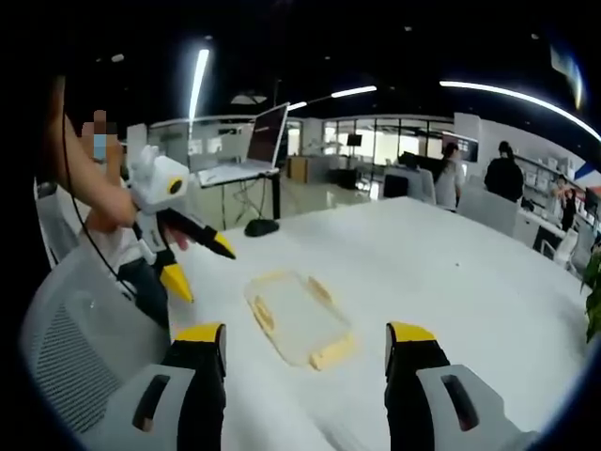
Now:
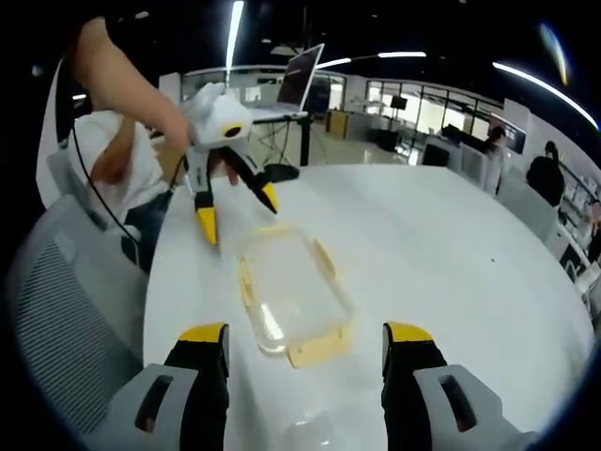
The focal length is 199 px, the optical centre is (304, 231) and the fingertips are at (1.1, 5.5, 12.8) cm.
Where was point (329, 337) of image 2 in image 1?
[339, 344]
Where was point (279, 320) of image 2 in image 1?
[296, 340]
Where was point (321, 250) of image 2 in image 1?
[316, 283]
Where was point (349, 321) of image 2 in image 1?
[351, 331]
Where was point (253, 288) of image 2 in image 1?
[273, 320]
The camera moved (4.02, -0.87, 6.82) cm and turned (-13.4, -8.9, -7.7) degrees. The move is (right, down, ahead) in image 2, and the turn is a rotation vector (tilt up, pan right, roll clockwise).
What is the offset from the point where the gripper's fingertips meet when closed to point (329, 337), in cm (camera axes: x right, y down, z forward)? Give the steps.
Match in image 1: (339, 344)
Lens distortion: too large to triangulate
Depth by eye ≈ 18.0 cm
Right of the camera ≈ 2.6 cm
Down from the camera ≈ 10.8 cm
Offset = (right, down, depth) - fingertips = (2.6, 10.8, 18.0) - (1.1, 5.5, 12.8) = (1.5, 5.3, 5.2) cm
If I closed now, would that point be between the fingertips? no
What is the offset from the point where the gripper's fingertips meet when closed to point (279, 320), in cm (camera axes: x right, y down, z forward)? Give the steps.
Match in image 1: (296, 340)
Lens distortion: large, but it mostly cancels out here
Corrected for the turn = (296, 340) rotated by (13.4, 8.9, 7.7) degrees = (316, 286)
Shift in x = 316 - 279 = 37 px
Pixels from centre = 316 - 304 = 12 px
Depth = (focal length × move right - pixels from centre × move ahead) / shift = (199 × 4.02 - 12 × 6.82) / 37 = (799.98 - 81.84) / 37 = 718.14 / 37 = 19.4 cm
Right of the camera ≈ -2.6 cm
Down from the camera ≈ 9.4 cm
Offset = (right, down, depth) - fingertips = (-2.6, 9.4, 19.4) - (1.1, 5.5, 12.8) = (-3.7, 3.9, 6.6) cm
If I closed now, would that point be between the fingertips? no
